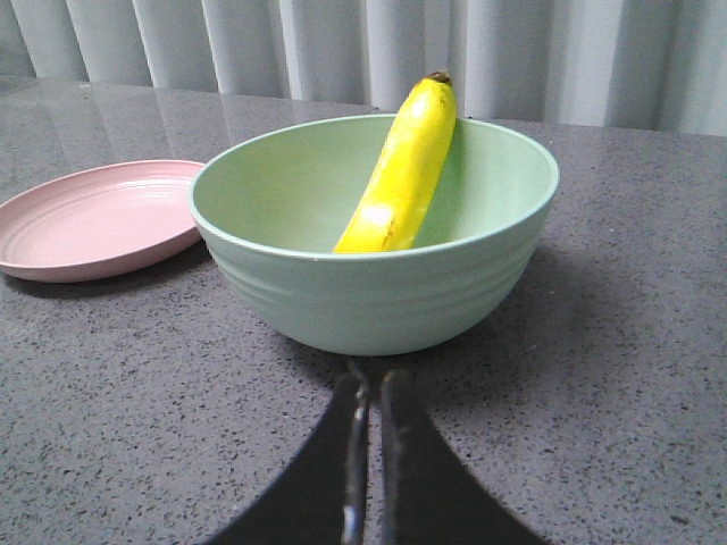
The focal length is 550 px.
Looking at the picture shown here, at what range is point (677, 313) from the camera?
1.085 ft

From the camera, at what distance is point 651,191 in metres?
0.475

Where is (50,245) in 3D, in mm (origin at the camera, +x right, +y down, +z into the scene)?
(-256, -12, 453)

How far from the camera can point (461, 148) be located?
1.205 feet

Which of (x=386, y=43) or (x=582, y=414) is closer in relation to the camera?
(x=582, y=414)

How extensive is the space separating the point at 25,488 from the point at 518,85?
2.033ft

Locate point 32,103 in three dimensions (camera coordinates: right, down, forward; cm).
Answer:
(-54.1, -25.3, 90.4)

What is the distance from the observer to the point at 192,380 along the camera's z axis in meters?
0.305

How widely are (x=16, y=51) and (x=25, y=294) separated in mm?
942

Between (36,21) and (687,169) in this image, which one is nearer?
(687,169)

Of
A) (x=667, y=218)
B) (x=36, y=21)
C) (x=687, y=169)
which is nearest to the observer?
(x=667, y=218)

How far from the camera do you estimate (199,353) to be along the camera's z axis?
32.6cm

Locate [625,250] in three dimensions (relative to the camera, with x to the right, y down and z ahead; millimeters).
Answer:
(182, -7, 396)

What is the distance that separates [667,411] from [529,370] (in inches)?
2.55

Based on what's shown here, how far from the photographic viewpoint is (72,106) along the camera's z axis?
86.9 centimetres

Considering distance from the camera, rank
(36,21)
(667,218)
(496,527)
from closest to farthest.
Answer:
(496,527) < (667,218) < (36,21)

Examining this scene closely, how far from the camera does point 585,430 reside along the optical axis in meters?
0.260

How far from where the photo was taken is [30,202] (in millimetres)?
489

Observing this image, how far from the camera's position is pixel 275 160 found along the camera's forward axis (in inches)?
14.72

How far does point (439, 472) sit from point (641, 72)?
2.096 feet

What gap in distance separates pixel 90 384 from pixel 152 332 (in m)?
0.049

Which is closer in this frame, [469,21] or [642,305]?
[642,305]

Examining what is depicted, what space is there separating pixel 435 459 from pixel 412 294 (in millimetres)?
159
